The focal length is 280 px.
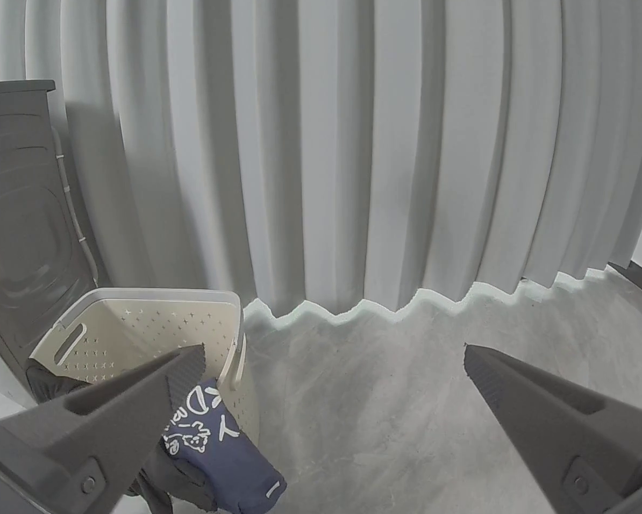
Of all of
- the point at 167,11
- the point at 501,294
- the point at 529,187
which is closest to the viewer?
the point at 167,11

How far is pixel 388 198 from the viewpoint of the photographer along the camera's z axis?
2.629 ft

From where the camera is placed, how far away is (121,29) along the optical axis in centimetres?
50.5

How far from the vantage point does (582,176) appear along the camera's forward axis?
2.391 feet

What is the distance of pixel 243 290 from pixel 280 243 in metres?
0.25

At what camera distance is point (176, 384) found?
0.10 metres

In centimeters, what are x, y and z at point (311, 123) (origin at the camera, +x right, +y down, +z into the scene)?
(-2.7, -36.2, 70.5)

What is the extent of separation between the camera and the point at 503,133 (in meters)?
0.68

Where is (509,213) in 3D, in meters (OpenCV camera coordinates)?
(0.649, -0.131, 0.841)

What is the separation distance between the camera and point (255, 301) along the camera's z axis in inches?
40.61

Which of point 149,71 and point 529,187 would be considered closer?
point 149,71

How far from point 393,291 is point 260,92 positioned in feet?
2.38

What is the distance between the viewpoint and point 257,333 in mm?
930

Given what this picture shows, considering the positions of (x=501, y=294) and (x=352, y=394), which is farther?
(x=501, y=294)

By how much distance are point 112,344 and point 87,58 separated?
2.706ft

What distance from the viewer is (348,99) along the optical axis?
0.64m

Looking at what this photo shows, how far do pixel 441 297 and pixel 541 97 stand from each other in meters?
0.77

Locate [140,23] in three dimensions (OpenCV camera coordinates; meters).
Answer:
(-0.520, -0.625, 0.528)

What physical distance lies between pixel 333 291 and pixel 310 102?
58.8 centimetres

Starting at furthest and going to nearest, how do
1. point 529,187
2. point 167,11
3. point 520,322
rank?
1. point 520,322
2. point 529,187
3. point 167,11

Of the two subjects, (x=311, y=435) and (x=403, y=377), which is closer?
(x=311, y=435)

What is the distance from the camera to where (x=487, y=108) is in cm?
63.9

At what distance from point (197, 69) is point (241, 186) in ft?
1.18
